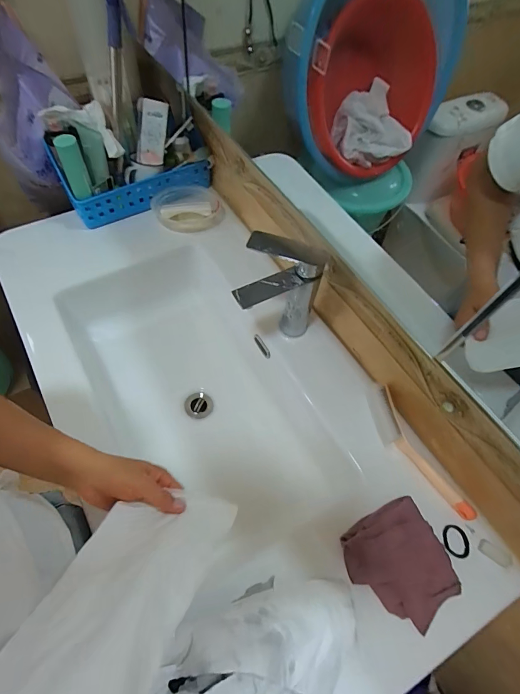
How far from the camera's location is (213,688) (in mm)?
297

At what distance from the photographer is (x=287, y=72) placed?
3.277ft

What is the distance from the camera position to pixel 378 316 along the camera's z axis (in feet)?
1.94

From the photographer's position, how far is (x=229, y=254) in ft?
2.54

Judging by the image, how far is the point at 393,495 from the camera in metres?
0.56

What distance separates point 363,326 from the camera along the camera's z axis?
653 mm

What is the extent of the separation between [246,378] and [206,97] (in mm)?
556

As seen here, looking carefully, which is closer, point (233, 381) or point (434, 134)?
point (233, 381)

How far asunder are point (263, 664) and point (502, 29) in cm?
184.1

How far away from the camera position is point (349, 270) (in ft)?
1.98

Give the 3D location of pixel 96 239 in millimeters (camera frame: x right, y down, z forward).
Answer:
(-346, -222, 757)

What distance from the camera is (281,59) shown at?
0.94m

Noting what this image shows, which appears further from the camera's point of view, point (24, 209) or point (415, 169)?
point (415, 169)

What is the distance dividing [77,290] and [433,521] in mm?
733

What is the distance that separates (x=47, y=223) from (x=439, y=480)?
86.6cm

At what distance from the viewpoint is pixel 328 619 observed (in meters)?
0.38

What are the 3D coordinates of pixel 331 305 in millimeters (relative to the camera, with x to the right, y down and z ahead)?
(127, -72, 682)

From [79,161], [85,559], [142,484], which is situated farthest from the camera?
[79,161]

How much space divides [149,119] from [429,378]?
2.312ft

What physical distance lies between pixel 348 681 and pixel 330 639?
0.337 ft

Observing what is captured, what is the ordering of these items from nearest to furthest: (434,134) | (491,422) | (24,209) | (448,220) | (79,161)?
1. (491,422)
2. (79,161)
3. (24,209)
4. (434,134)
5. (448,220)

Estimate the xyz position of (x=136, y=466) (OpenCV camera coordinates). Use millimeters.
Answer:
(-139, 135, 386)

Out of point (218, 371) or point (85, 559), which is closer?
point (85, 559)
